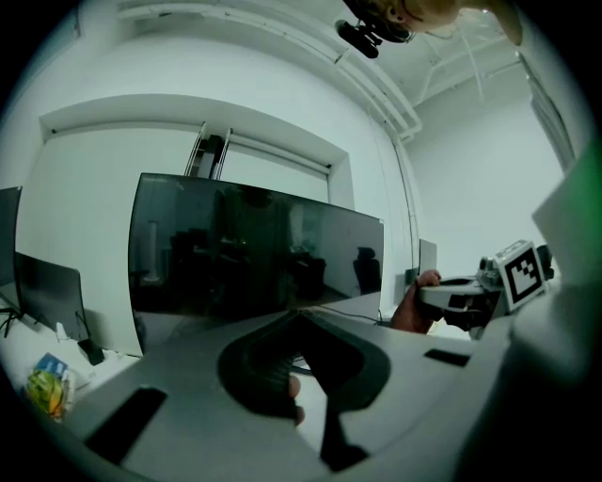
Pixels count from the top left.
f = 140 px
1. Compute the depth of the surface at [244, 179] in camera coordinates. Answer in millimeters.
Looking through the camera, the surface at [244, 179] is about 677 mm away.
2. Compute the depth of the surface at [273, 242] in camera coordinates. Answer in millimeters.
Looking through the camera, the surface at [273, 242] is about 255 mm away.
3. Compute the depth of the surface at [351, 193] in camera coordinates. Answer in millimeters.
Looking through the camera, the surface at [351, 193] is about 804 mm away.
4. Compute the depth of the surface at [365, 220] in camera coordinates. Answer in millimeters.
Looking through the camera, the surface at [365, 220] is about 388 mm away.
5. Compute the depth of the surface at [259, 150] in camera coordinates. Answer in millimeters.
Looking through the camera, the surface at [259, 150] is about 728 mm away.
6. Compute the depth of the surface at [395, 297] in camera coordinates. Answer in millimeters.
Looking through the camera, the surface at [395, 297] is about 1004 mm away.
